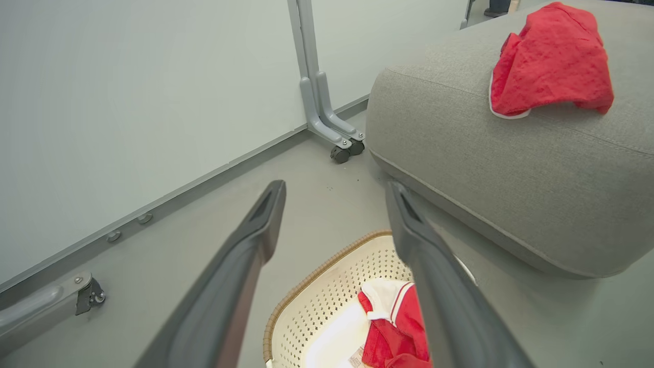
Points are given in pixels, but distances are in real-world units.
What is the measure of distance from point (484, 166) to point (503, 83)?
138mm

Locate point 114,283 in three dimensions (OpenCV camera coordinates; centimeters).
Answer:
(-52.4, 26.7, 58.9)

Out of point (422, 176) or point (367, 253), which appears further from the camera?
point (422, 176)

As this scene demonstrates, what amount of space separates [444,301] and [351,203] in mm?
648

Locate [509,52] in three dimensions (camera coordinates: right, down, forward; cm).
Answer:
(26.9, -18.2, 36.2)

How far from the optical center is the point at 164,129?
614mm

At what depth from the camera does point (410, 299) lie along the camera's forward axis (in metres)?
0.402

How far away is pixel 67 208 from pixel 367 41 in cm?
100.7

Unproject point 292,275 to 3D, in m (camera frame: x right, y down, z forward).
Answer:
(-0.080, 0.228, 0.568)

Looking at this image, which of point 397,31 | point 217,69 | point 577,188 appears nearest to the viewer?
point 577,188

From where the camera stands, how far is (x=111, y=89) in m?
0.510

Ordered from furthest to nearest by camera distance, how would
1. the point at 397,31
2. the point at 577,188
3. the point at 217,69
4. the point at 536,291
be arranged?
the point at 397,31 > the point at 217,69 > the point at 536,291 > the point at 577,188

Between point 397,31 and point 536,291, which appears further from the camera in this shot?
point 397,31

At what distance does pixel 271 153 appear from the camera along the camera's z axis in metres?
0.916

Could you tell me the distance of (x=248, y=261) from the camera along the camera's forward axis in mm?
70

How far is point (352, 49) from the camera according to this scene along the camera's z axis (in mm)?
883

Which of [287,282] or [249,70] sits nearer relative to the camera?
[287,282]

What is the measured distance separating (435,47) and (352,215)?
44.7 centimetres

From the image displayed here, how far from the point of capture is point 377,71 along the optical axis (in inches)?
40.14

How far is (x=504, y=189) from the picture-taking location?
16.64 inches

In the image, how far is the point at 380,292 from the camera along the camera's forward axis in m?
0.464

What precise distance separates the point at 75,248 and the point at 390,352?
770 mm

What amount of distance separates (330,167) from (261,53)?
0.393 meters
